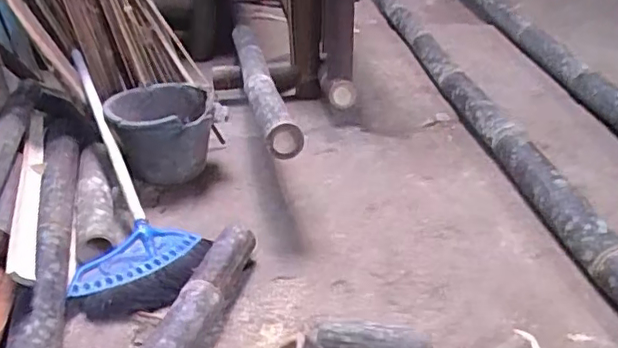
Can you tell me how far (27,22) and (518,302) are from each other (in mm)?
1088

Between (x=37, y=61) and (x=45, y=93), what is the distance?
172 millimetres

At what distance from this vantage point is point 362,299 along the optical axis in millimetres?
971

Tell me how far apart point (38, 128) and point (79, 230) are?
1.251 feet

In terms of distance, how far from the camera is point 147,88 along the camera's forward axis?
1364 millimetres

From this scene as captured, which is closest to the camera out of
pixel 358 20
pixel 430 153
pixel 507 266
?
pixel 507 266

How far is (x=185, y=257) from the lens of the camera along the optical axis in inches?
40.50

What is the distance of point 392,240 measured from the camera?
107.4cm

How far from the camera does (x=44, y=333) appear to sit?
0.804m

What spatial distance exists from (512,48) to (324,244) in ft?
4.225

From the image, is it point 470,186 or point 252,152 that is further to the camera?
point 252,152

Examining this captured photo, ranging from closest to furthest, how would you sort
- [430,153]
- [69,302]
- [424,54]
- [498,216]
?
[69,302] → [498,216] → [430,153] → [424,54]

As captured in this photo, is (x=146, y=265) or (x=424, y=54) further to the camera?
(x=424, y=54)

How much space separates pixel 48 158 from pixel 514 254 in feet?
3.060

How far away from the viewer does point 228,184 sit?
128.6cm

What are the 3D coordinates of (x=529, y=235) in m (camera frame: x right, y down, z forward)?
(0.405, 0.113, 1.089)

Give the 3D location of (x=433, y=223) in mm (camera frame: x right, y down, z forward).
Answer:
(243, 97, 1156)

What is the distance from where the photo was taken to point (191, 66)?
162.2cm

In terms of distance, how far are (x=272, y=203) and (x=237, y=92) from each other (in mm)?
615

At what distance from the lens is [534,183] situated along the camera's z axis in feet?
3.891

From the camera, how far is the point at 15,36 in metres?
1.470

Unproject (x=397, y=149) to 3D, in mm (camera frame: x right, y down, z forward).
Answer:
(223, -62, 1496)
